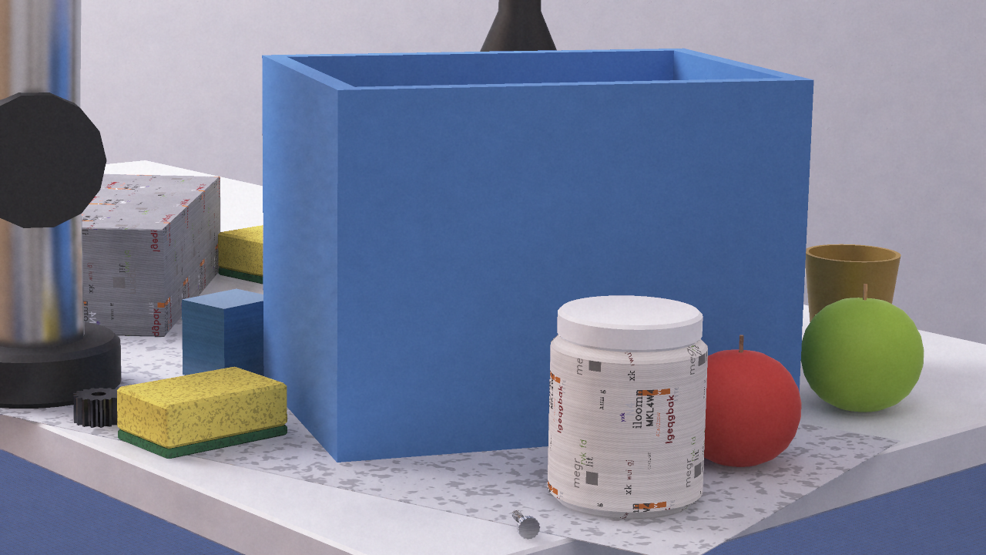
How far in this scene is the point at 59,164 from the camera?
1357 mm

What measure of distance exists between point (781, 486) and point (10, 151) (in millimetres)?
519

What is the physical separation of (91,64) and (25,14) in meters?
2.341

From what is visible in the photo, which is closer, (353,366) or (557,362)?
(557,362)

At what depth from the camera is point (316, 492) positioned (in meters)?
1.213

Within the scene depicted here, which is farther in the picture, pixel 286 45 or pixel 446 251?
pixel 286 45

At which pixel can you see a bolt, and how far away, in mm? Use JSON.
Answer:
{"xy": [526, 525], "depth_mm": 1135}

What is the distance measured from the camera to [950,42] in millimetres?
3909

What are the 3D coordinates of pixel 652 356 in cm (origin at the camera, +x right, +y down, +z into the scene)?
(8.6, 4.2, 115.4)

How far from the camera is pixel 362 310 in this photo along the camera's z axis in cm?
125.6

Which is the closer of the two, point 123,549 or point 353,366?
point 353,366

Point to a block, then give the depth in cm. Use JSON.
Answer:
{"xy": [223, 331], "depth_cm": 143.6}

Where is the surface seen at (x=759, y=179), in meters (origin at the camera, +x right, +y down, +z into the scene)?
(0.163, -0.060, 1.321)

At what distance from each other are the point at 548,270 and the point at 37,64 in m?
0.351

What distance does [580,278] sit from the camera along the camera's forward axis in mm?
1296

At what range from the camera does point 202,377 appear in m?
1.331

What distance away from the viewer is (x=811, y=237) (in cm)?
393.7

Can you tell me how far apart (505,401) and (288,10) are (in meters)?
2.475

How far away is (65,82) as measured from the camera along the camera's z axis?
136.9 centimetres
